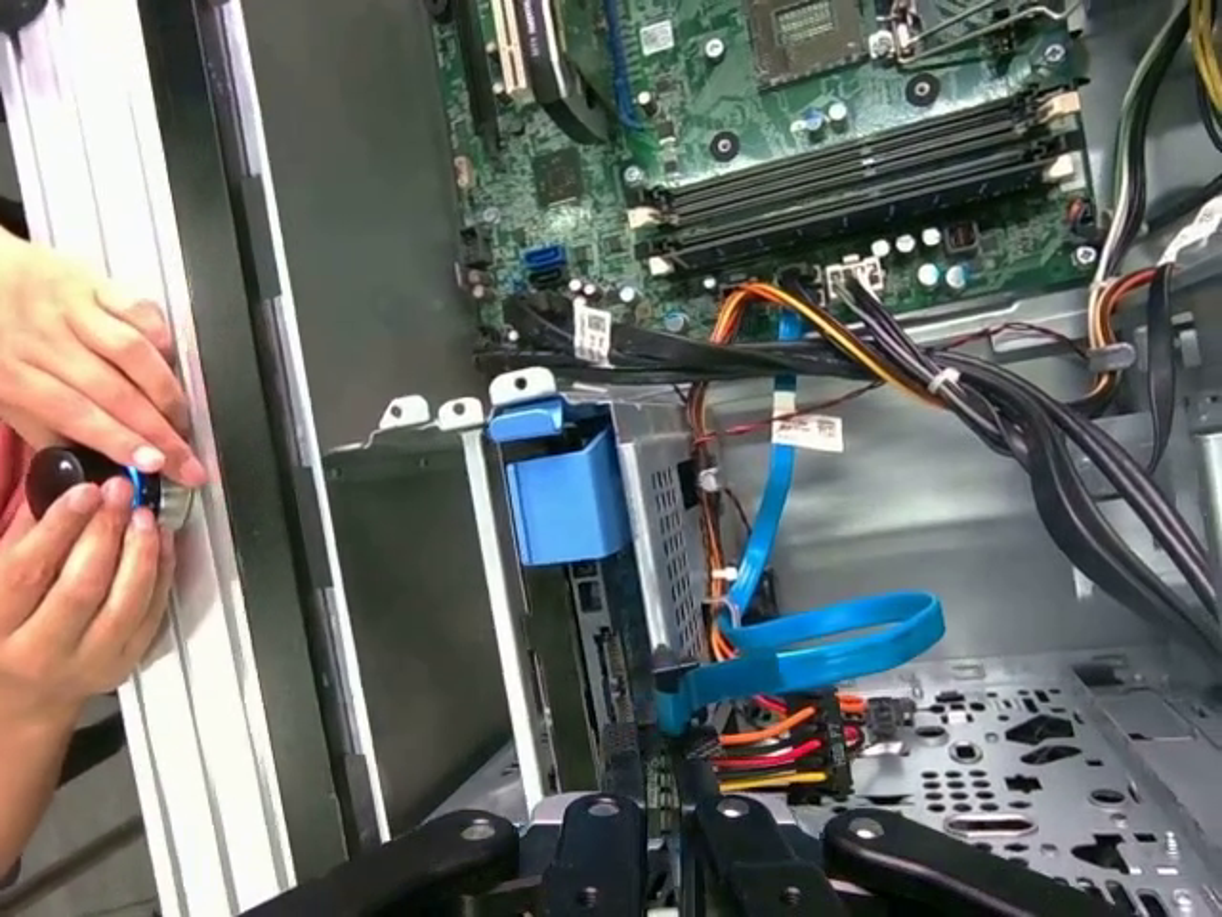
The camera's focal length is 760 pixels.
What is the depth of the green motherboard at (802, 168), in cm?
30.0
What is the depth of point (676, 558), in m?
0.222
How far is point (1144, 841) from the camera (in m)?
0.188
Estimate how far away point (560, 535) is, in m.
0.186
